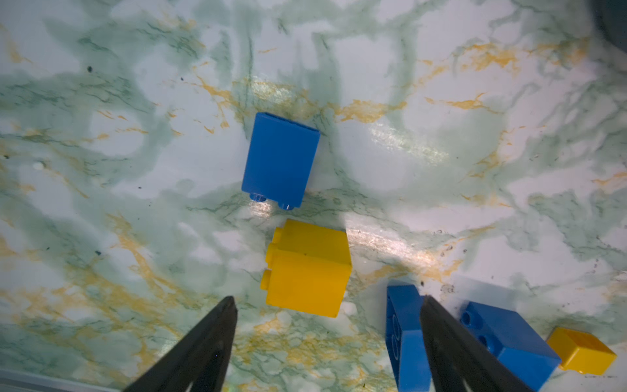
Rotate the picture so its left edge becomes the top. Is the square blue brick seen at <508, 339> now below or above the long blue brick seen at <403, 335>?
below
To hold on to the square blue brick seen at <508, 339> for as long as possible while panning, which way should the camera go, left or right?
right
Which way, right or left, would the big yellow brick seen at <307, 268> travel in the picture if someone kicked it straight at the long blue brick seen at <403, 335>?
right
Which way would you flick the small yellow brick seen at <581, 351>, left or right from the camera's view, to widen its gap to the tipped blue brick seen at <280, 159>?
right
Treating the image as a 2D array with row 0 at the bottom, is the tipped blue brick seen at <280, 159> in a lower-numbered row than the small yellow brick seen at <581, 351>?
no
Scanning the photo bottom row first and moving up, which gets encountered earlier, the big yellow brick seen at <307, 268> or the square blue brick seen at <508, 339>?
the square blue brick
